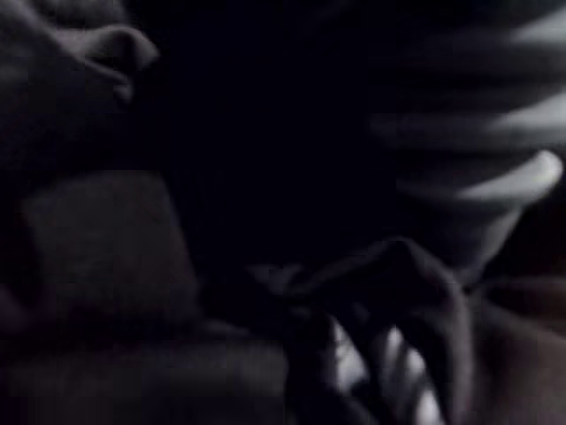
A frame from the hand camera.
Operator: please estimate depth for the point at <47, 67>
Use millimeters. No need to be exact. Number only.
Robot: 73
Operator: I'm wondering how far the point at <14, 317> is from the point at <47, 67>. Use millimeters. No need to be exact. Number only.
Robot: 66
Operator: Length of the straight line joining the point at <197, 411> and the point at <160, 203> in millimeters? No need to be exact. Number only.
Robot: 54
